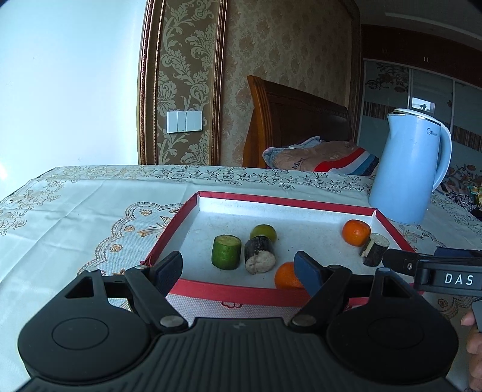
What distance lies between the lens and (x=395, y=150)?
368 mm

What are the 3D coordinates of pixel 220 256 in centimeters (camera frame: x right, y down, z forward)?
(-1.9, 6.0, 23.8)

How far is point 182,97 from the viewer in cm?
84.0

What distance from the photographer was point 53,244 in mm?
234

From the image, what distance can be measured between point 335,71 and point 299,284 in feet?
8.052

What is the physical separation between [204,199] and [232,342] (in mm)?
312

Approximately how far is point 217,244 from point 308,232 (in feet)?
0.500

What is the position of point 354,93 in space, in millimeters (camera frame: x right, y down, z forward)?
(1512, -1395, 2423)

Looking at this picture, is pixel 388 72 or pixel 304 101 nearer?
pixel 304 101

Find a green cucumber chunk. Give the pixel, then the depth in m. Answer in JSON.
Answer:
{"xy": [226, 252], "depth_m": 0.237}

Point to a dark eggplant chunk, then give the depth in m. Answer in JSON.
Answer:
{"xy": [259, 255], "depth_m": 0.231}

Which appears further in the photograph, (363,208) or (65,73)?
(65,73)

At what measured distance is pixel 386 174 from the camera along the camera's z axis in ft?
1.289

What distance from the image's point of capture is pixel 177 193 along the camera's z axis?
0.422 m

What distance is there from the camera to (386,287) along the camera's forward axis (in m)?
0.078

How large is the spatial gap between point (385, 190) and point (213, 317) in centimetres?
40.9

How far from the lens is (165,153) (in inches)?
34.42

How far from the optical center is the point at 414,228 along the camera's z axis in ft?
1.162

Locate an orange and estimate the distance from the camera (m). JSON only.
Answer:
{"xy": [286, 276], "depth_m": 0.195}

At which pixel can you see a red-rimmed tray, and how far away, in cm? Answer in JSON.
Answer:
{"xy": [286, 201], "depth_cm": 35.4}

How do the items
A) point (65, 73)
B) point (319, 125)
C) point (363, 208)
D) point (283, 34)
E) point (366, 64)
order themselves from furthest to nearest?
point (366, 64)
point (319, 125)
point (283, 34)
point (65, 73)
point (363, 208)
